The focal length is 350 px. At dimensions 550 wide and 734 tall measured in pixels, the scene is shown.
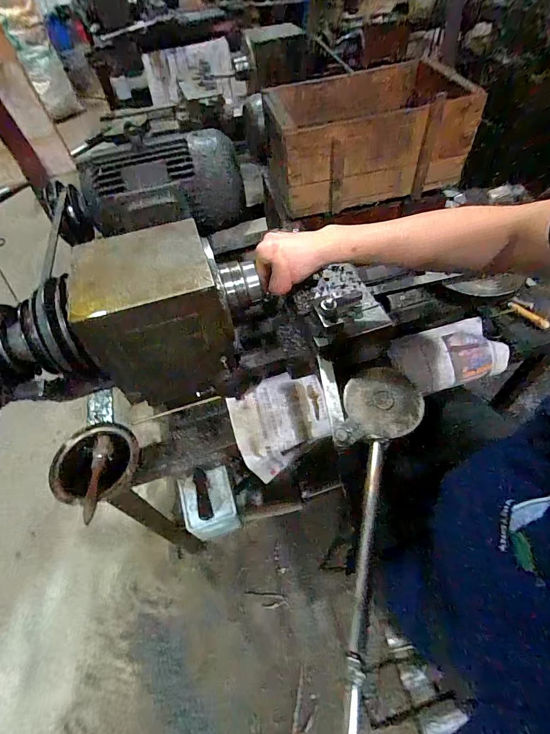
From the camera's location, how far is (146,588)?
113.5 cm

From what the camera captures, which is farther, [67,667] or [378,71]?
[67,667]

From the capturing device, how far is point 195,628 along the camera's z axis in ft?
3.486

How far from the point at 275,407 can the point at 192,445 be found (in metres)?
0.164

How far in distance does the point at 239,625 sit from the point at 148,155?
125.0 centimetres

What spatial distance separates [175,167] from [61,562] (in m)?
1.334

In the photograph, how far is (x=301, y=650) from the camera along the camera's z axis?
40.45 inches

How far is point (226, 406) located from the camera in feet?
2.112

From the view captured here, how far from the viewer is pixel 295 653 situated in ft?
3.369

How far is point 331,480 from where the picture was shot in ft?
3.616

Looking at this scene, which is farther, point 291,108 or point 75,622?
point 75,622

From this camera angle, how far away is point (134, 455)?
0.575 m

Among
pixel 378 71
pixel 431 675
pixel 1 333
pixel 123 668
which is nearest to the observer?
pixel 1 333

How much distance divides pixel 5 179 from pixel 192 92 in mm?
643

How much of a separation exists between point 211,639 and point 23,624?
57.4 cm

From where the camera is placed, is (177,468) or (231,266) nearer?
(231,266)

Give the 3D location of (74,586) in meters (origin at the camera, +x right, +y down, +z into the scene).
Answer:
(-0.663, 0.727, 1.166)

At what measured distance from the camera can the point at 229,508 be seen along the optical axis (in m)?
0.619

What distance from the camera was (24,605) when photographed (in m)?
1.117

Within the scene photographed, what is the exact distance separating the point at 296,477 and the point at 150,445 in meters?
0.584

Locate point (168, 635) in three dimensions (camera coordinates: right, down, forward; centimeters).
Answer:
(-32.1, 80.7, 105.9)

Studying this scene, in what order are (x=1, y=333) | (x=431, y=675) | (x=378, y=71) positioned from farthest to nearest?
(x=378, y=71) > (x=431, y=675) > (x=1, y=333)

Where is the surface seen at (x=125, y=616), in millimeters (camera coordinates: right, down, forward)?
(-464, 774, 1092)
